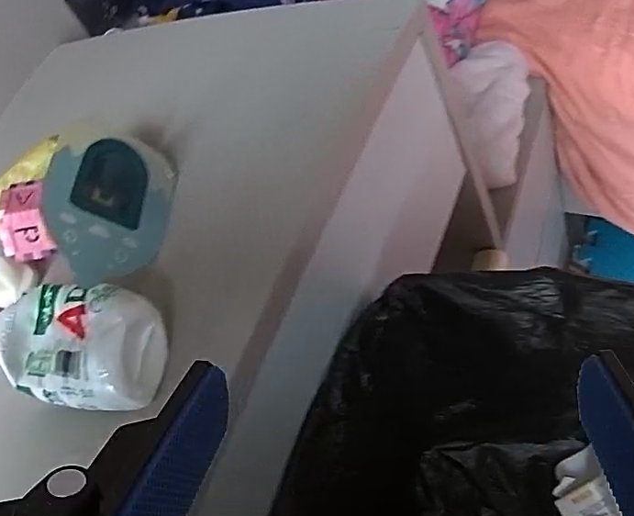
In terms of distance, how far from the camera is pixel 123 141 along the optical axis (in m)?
0.328

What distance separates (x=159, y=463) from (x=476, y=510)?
40.4 cm

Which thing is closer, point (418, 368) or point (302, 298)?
point (302, 298)

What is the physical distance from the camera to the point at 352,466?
334 mm

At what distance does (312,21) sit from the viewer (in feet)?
1.264

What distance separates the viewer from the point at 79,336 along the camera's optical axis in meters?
0.263

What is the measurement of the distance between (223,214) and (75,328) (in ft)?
0.338

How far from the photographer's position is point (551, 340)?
303 mm

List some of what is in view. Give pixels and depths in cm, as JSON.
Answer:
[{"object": "bin", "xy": [586, 337], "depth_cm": 28.8}]

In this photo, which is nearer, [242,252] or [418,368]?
[242,252]

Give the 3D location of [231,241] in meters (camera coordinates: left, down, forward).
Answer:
(0.045, -0.008, 0.297)

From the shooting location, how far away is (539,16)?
681 millimetres

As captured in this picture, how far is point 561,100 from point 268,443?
2.071 feet

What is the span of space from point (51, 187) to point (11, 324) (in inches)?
3.21

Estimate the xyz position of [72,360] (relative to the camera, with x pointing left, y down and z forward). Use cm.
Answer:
(12.0, 5.0, 25.4)

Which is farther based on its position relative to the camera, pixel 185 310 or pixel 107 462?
pixel 185 310

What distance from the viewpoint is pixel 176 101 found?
401 millimetres

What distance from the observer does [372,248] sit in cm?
34.7
